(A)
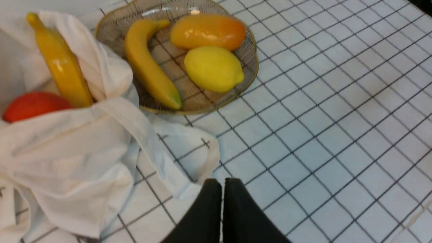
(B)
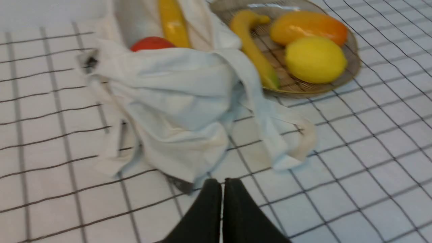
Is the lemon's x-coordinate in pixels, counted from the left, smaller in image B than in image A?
no
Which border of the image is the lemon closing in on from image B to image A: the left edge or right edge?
left edge
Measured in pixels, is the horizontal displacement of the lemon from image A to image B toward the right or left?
right
